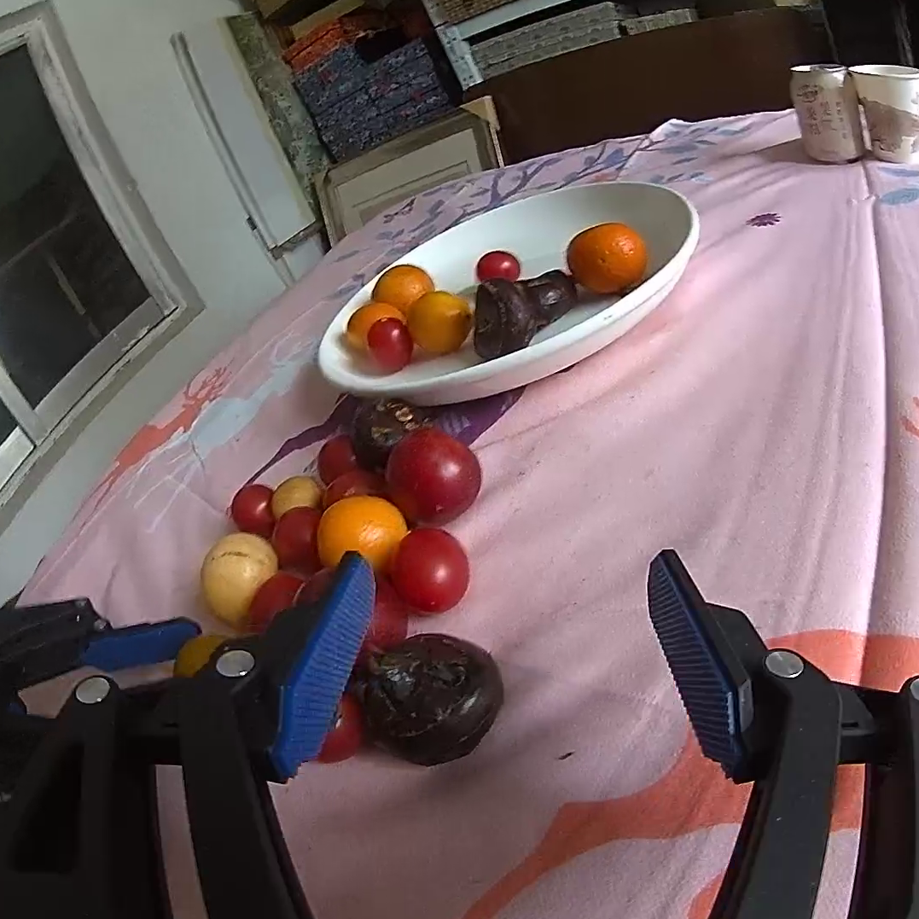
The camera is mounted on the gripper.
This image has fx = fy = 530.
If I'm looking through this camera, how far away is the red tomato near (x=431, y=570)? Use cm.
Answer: 17.0 centimetres.
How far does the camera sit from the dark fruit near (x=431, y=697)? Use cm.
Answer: 13.1 centimetres.
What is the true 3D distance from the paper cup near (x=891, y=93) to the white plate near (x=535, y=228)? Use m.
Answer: 0.341 metres.
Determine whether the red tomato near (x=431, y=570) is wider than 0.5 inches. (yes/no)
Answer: Yes.
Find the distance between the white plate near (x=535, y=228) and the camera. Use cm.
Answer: 40.5 centimetres.
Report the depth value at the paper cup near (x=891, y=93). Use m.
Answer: 0.285 metres.
